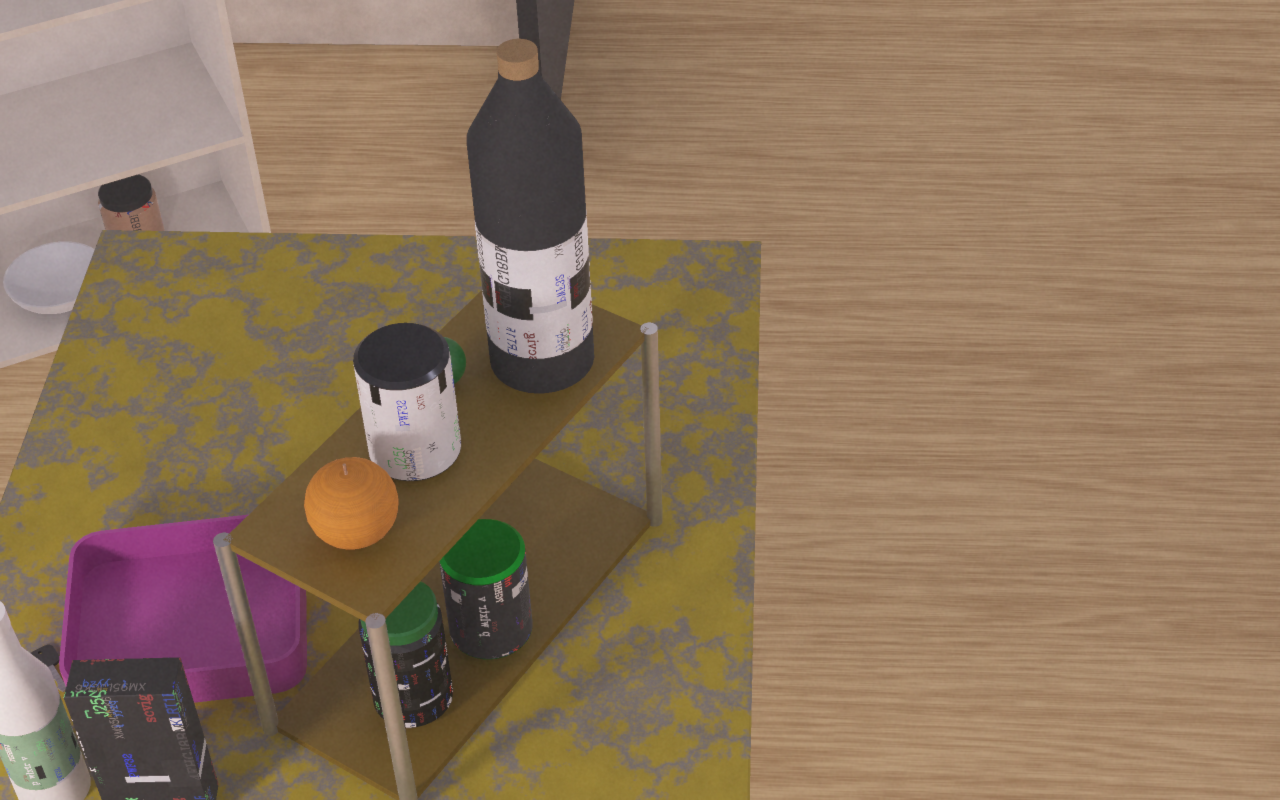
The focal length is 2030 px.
**Question:** The can at pixel (487, 590) or the spot at (463, 114), farther from camera?
**Answer:** The spot at (463, 114)

**Question:** Tell me: the spot at (283, 464) or the jar at pixel (415, 658), which is nearer the camera?
**Answer:** The jar at pixel (415, 658)

**Question:** how far away is the tray at pixel (179, 607) from the jar at pixel (415, 658)
**Answer:** 1.0 feet

**Question:** what is distance of the tray at pixel (179, 607) to the camera
**Answer:** 6.0 feet

**Question:** Quick one: depth of the spot at (352, 392)?
**Answer:** 6.7 feet

**Question:** Please tell me the depth of the spot at (895, 675) as seen from the camera.
**Answer:** 8.4 feet

